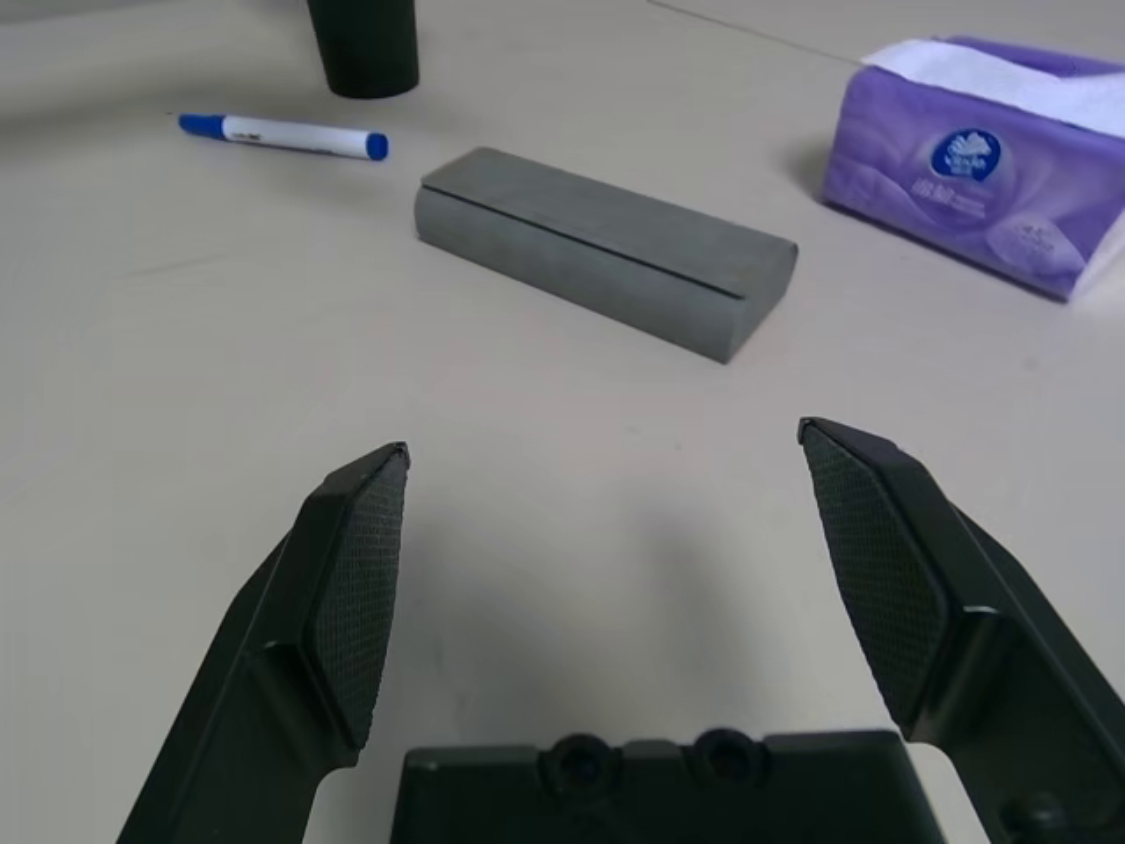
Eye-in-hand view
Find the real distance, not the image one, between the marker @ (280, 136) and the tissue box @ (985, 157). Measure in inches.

My estimate is 14.0 inches.

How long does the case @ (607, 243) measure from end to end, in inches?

It measures roughly 6.4 inches.

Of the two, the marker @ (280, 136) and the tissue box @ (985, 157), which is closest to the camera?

Going with the tissue box.

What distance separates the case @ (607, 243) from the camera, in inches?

The camera is 10.7 inches from the case @ (607, 243).

